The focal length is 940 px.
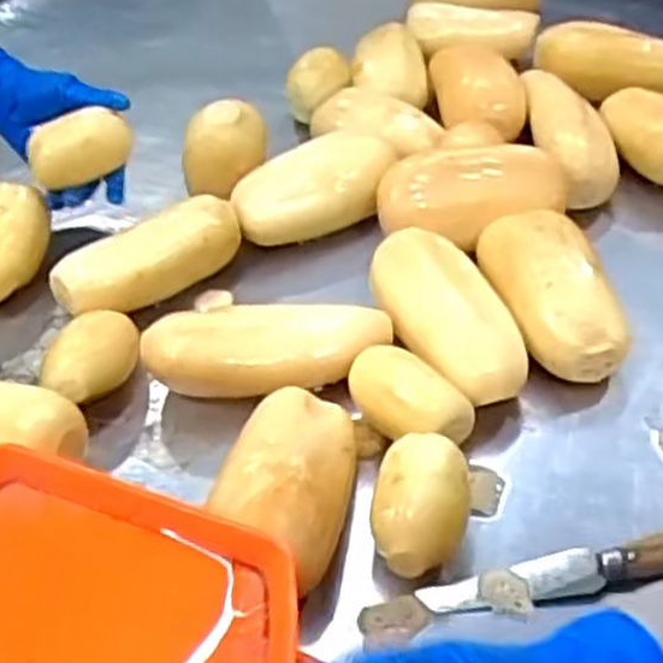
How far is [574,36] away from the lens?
0.917m

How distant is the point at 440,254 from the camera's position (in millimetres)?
724

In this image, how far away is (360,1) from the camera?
1.263 m

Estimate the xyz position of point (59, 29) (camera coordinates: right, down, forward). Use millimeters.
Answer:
(-344, -382, 1178)

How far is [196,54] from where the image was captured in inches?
43.72

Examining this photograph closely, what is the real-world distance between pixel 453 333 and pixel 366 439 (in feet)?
0.316

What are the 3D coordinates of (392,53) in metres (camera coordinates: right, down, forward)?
(0.062, -0.282, 0.957)

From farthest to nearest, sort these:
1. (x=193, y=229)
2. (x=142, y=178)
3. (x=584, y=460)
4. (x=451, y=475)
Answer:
(x=142, y=178)
(x=193, y=229)
(x=584, y=460)
(x=451, y=475)

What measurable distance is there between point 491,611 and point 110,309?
0.360 m

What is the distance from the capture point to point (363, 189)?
80.7cm

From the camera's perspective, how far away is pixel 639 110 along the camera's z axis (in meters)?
0.852

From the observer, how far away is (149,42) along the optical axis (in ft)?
3.723

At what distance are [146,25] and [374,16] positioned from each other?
0.301 m

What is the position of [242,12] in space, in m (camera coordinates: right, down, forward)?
(-0.114, -0.408, 1.201)

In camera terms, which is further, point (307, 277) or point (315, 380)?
point (307, 277)

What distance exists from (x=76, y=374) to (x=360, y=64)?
472 mm

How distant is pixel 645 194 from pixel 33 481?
575 mm

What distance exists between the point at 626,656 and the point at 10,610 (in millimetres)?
296

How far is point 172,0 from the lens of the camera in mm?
1226

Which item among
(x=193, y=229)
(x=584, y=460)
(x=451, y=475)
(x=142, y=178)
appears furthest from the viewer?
(x=142, y=178)

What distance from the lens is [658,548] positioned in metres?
0.566

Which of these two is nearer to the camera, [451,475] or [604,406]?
[451,475]

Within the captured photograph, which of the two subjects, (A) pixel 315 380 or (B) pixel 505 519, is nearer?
(B) pixel 505 519
